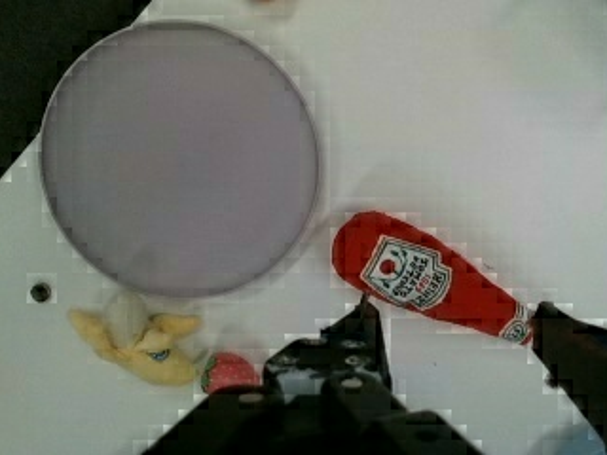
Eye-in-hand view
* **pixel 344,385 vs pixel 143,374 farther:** Pixel 143,374.
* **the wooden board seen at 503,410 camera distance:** Not in this picture.
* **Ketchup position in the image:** 427,279
